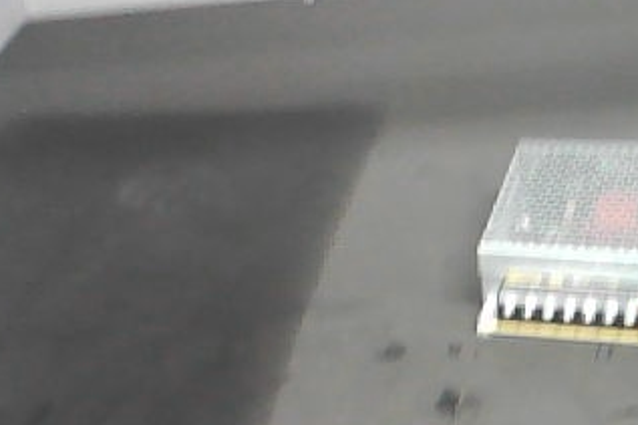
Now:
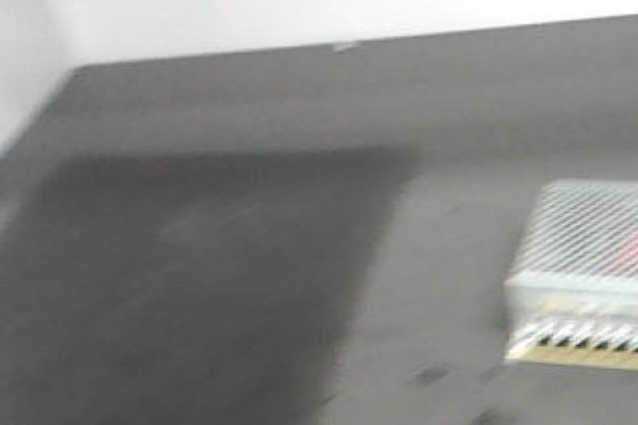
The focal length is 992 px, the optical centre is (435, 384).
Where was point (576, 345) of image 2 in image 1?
[546, 319]
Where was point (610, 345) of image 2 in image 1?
[581, 318]
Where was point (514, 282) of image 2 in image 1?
[481, 251]
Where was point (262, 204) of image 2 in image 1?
[218, 167]
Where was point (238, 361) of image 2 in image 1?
[189, 338]
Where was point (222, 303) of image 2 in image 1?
[174, 275]
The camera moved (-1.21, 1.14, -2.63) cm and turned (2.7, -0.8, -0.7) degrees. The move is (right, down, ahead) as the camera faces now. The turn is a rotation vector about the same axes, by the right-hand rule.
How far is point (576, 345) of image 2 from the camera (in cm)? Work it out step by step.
In image 1: (546, 319)
Lens distortion: small
Without the rotation = (546, 319) rotated by (-2.7, 0.8, 0.7) degrees = (560, 367)
Disparity in y = 367 - 345 = 22 px
Pixels from centre = 367 - 384 = -17 px
Depth = (focal length · move down - pixels from centre · move ahead) / disparity = (992 · 1.14 - (-17) · (-2.63)) / 22 = (1130.88 - 44.71) / 22 = 1086.17 / 22 = 49.4 cm
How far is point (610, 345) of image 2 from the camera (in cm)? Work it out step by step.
In image 1: (581, 318)
Lens distortion: small
Without the rotation = (581, 318) rotated by (-2.7, 0.8, 0.7) degrees = (595, 367)
Disparity in y = 367 - 345 = 22 px
Pixels from centre = 367 - 384 = -17 px
Depth = (focal length · move down - pixels from centre · move ahead) / disparity = (992 · 1.14 - (-17) · (-2.63)) / 22 = (1130.88 - 44.71) / 22 = 1086.17 / 22 = 49.4 cm
